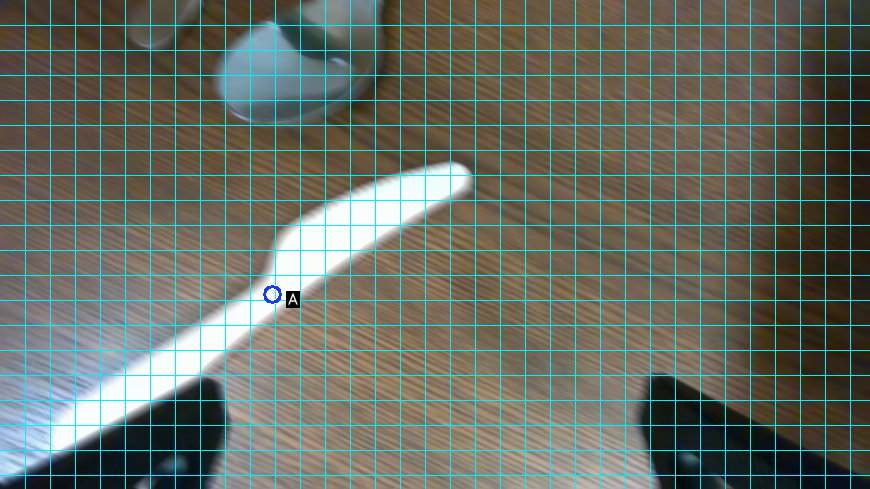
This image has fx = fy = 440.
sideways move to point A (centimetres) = left by 5.9
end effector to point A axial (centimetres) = 6.5
